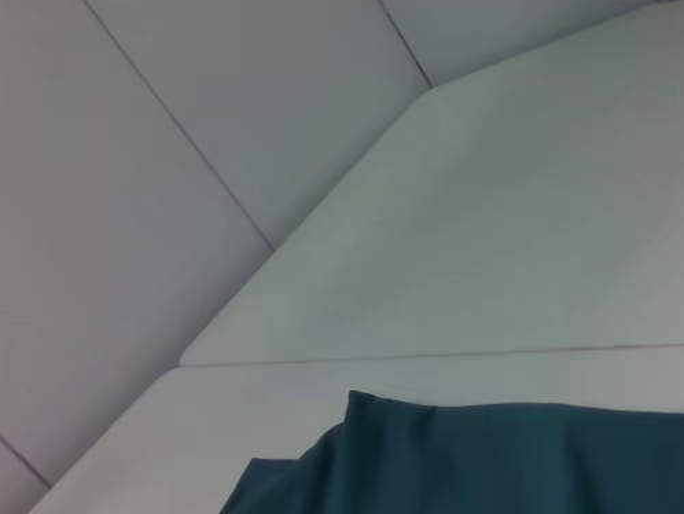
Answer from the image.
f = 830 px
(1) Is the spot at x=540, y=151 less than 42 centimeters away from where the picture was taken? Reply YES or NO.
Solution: NO
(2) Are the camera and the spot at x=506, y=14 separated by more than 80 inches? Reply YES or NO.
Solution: NO
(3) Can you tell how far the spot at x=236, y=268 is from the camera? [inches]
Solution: 42.1 inches
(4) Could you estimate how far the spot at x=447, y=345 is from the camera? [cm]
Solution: 62.3 centimeters
